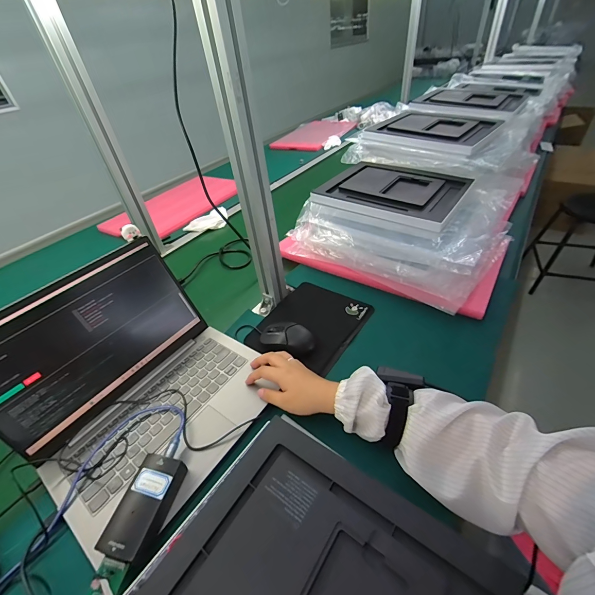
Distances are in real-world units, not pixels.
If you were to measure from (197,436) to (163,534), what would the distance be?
0.115 m

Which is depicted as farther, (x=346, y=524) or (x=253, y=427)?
(x=253, y=427)

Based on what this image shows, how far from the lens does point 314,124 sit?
74.18 inches

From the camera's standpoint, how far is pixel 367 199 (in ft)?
2.299

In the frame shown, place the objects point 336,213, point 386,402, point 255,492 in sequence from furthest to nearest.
1. point 336,213
2. point 386,402
3. point 255,492

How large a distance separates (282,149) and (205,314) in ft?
3.923

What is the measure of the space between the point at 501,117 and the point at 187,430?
1050mm

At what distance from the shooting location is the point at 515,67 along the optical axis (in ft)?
4.566

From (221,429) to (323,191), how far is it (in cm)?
55.1

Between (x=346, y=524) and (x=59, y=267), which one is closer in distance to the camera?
(x=346, y=524)

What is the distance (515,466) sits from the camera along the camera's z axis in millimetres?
315

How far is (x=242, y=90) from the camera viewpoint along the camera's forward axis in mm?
421

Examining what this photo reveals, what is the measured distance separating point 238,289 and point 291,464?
472 millimetres

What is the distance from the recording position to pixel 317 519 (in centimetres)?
33.7

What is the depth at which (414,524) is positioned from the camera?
1.057ft

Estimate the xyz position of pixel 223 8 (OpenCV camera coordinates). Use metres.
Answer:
(-0.087, -0.340, 0.361)

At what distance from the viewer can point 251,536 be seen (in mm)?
331

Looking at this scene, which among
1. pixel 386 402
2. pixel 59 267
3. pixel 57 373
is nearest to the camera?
pixel 386 402

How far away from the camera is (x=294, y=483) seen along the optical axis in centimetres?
36.7

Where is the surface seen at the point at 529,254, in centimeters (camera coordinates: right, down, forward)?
(123.4, -22.8, 163.0)

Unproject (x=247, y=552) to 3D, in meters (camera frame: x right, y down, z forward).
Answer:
(-0.052, 0.266, 0.321)

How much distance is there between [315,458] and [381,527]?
9.8 cm
